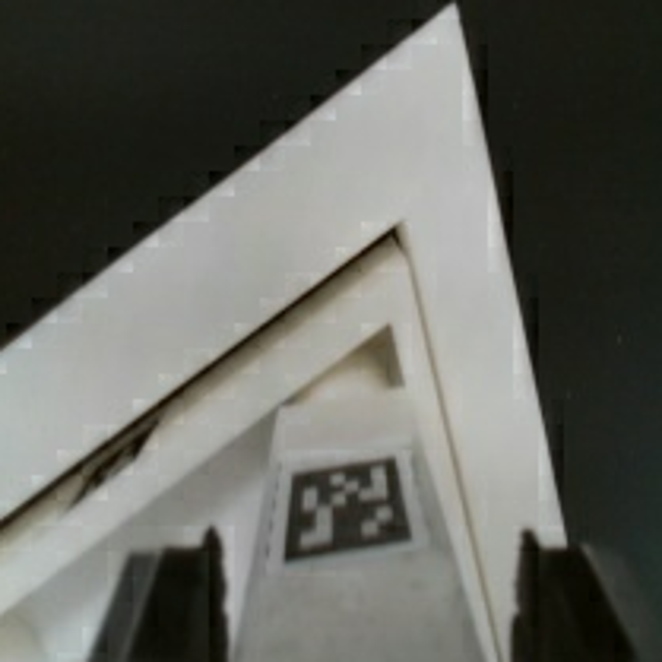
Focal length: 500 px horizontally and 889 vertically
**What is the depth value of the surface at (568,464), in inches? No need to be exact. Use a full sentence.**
The distance between the lens and the surface at (568,464) is 6 in.

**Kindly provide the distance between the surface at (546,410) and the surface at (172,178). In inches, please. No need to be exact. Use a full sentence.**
The surface at (546,410) and the surface at (172,178) are 4 in apart.

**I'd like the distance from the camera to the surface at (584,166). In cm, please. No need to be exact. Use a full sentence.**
In this image, the depth of the surface at (584,166) is roughly 14 cm.

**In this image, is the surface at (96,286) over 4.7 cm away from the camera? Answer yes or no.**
Yes.

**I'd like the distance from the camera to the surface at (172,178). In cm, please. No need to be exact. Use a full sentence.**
In camera coordinates, the surface at (172,178) has a depth of 14 cm.

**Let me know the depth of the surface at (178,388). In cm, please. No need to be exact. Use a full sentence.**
From the viewpoint of this photo, the surface at (178,388) is 12 cm away.

